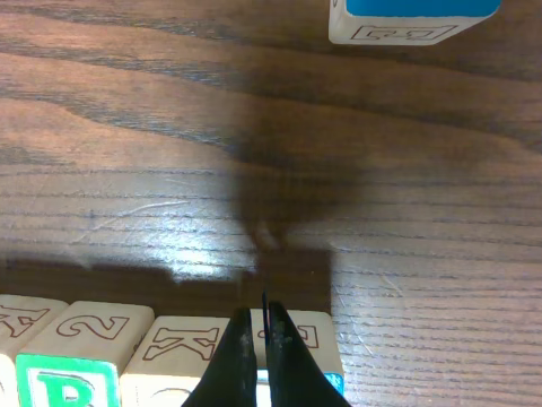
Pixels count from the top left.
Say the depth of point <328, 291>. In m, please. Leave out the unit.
0.120

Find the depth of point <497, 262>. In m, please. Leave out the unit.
0.116

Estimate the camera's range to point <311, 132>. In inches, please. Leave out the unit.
4.3

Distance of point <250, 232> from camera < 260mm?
Yes.

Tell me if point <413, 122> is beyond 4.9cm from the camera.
Yes.

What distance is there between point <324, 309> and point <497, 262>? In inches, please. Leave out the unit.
2.1

